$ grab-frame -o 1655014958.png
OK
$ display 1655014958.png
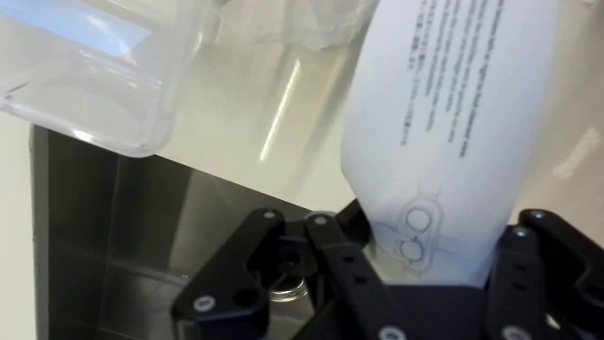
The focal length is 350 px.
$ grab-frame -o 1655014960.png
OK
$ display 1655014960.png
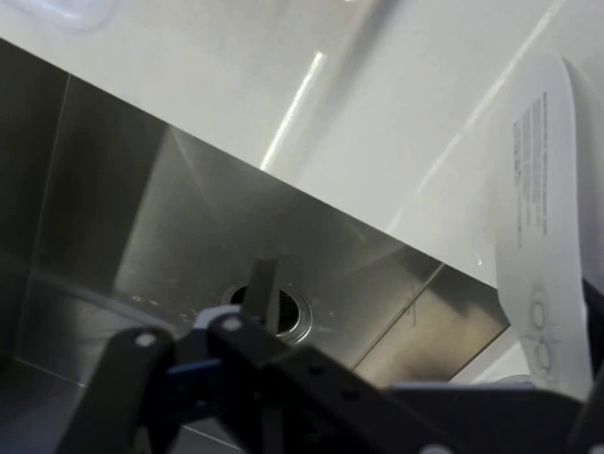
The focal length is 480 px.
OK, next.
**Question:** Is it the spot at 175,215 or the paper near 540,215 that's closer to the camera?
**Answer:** the paper near 540,215

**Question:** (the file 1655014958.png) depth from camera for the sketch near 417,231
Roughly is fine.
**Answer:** 12cm

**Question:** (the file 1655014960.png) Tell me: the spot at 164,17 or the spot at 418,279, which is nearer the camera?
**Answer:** the spot at 164,17

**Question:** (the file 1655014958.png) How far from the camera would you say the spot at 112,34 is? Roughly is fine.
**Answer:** 21cm

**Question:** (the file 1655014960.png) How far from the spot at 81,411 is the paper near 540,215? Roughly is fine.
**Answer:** 14cm

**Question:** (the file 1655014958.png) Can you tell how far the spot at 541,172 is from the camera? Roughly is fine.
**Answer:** 27cm

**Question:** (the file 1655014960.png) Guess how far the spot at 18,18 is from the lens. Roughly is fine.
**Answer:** 26cm

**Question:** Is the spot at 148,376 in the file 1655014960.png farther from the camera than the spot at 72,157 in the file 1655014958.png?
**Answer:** no

